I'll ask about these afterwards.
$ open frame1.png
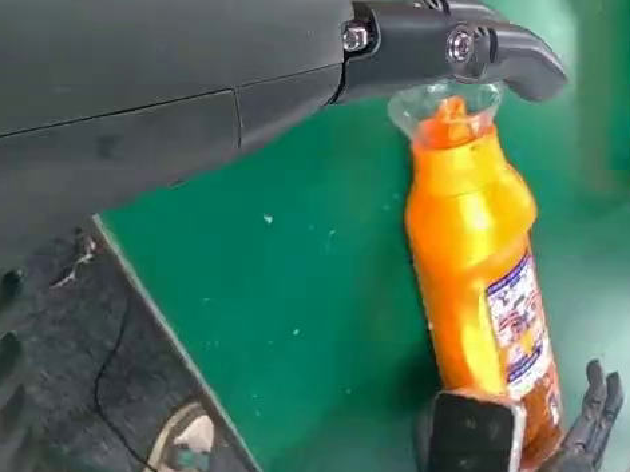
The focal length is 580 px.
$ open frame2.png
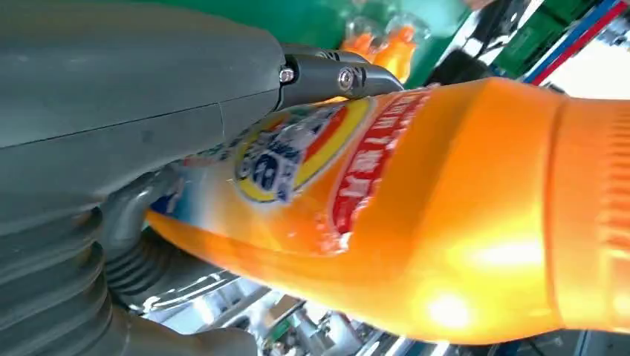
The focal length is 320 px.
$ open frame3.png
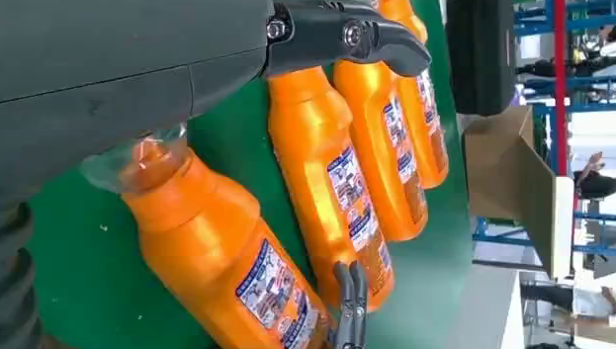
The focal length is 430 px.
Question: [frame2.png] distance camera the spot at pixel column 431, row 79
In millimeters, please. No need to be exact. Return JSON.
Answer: {"answer_mm": 855}

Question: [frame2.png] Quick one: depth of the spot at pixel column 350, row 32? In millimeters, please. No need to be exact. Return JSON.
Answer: {"answer_mm": 464}

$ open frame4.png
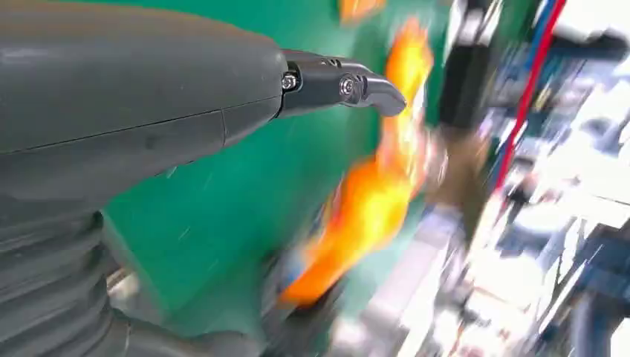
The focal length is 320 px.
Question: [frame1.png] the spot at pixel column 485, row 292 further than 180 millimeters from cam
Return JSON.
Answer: {"answer": true}

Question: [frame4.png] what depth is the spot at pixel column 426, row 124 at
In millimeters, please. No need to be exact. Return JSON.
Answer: {"answer_mm": 862}

